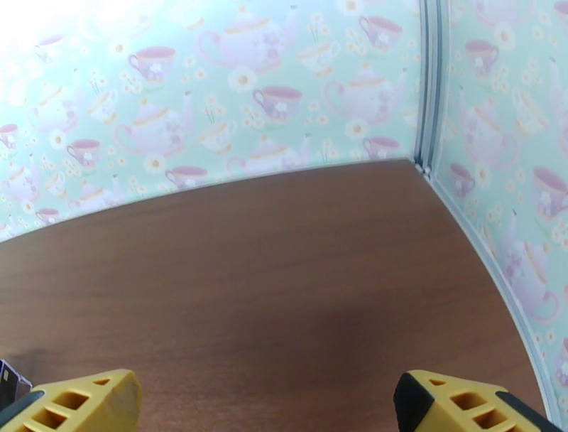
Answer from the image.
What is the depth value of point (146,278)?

12.2 inches

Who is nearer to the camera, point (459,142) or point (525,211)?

point (525,211)

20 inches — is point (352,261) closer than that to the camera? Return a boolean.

true

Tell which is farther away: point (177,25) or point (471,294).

point (177,25)

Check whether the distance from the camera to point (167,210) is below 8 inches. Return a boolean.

false

